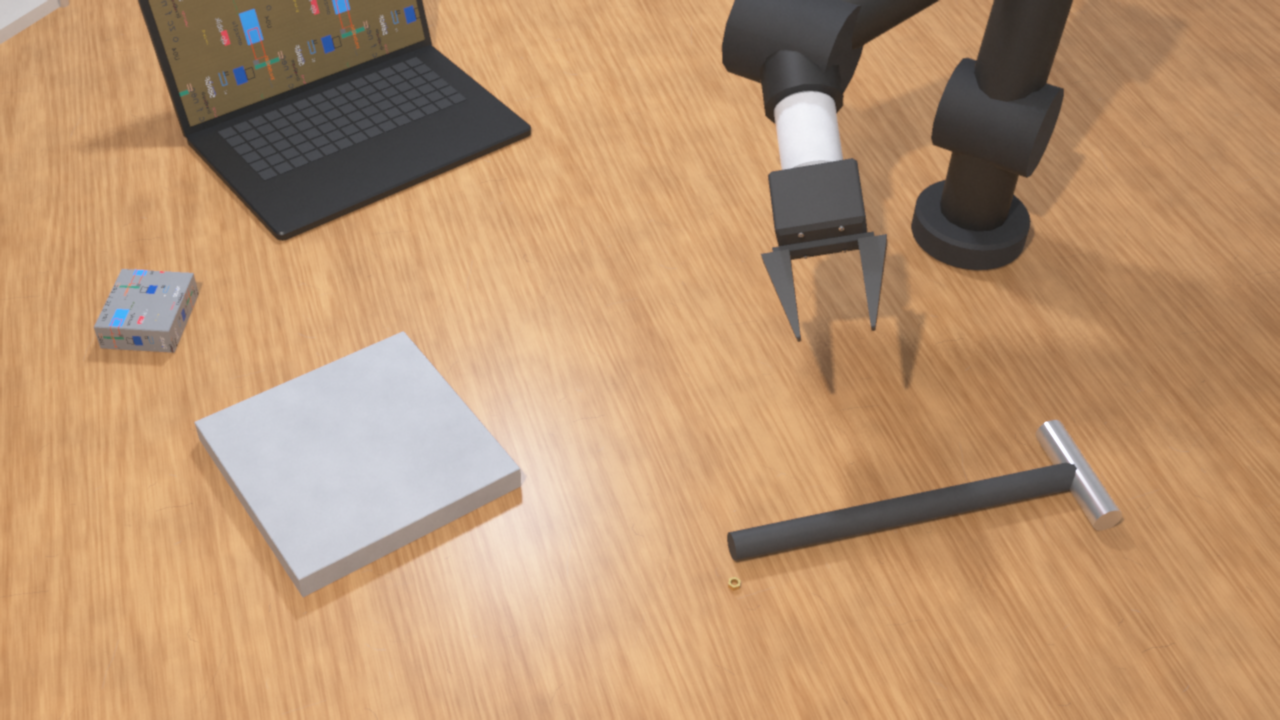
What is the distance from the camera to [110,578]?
1.153 metres

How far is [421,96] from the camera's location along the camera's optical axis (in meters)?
1.639

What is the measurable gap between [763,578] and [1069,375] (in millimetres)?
403

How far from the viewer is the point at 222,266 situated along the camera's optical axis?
4.700 ft

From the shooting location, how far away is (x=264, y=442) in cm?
123.1

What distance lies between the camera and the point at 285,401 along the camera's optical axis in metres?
1.266

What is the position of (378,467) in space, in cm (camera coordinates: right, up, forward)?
(-22.8, -9.4, 121.4)

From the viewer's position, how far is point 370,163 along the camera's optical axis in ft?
5.066

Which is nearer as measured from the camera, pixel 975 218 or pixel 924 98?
pixel 975 218

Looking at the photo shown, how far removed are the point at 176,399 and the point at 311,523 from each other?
0.227 metres

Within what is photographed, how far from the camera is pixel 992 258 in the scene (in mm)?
1450

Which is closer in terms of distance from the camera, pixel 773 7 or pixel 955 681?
pixel 955 681

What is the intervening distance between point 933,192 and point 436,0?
72.3 centimetres

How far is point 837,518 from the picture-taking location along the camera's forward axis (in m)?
1.189

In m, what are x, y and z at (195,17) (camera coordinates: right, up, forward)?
(-0.488, 0.376, 1.526)

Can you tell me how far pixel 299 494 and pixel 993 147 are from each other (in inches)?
29.05

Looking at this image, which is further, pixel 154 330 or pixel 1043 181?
pixel 1043 181
